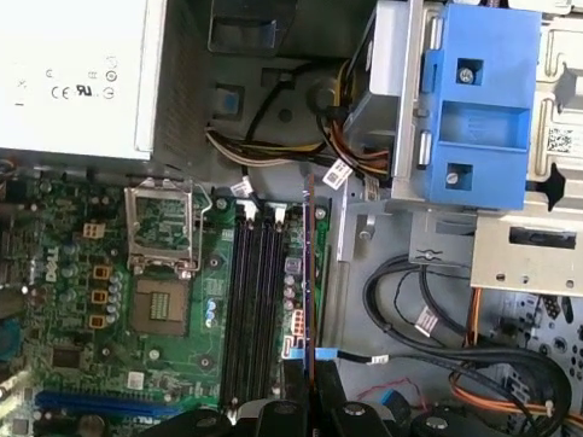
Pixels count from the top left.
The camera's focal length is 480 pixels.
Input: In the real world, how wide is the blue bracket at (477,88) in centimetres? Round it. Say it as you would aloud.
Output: Four centimetres.
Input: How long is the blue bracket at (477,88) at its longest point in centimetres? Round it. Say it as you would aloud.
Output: Eight centimetres.
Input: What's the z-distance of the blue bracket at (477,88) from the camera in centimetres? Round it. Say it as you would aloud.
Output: Nineteen centimetres.
